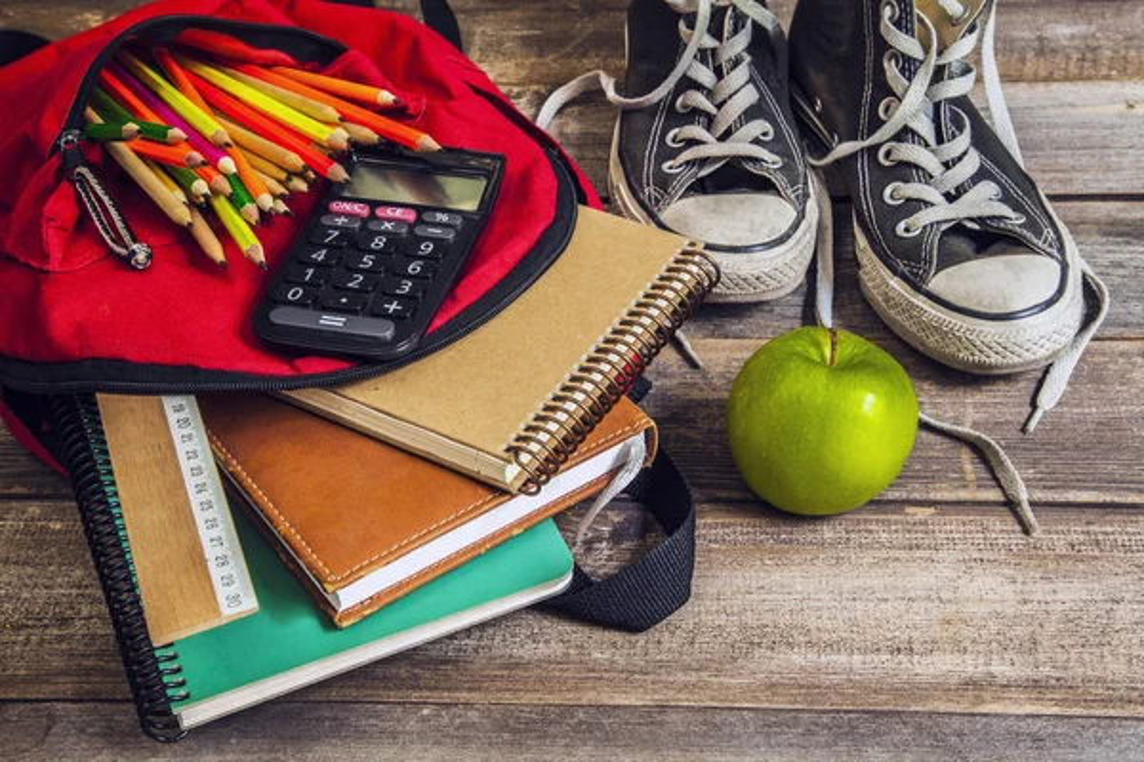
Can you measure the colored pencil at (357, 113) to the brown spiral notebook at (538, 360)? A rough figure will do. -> 0.15 m
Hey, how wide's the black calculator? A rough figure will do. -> 0.06 m
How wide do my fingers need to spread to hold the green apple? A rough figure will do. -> 0.08 m
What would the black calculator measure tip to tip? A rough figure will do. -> 0.11 m
